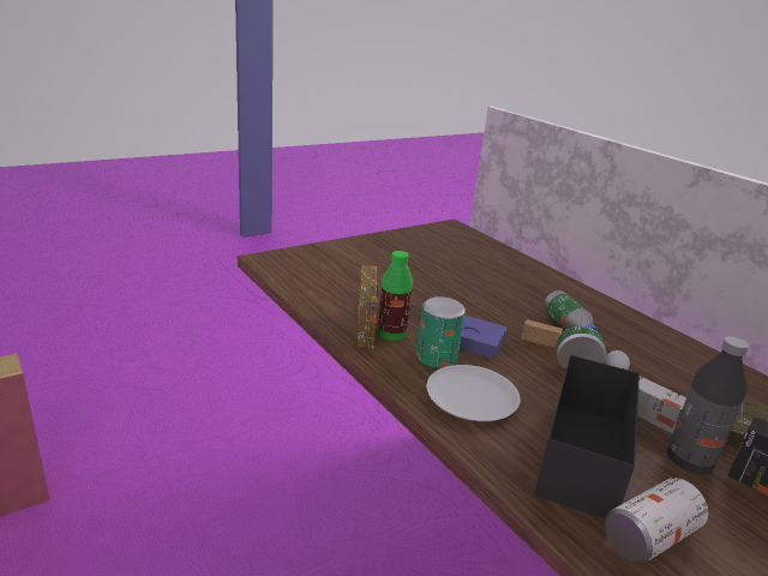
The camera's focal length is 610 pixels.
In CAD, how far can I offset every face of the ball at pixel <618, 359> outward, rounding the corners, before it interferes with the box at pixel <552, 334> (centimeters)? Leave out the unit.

9.0

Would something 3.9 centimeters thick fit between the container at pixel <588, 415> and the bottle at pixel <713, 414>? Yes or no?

yes

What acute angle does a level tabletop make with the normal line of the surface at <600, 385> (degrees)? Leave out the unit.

0

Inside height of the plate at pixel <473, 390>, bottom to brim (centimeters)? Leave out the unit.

0.9

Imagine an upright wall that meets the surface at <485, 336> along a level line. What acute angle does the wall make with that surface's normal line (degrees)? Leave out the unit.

2

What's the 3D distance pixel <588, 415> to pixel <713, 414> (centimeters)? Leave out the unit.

19.5

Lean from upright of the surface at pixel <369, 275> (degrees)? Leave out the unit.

90

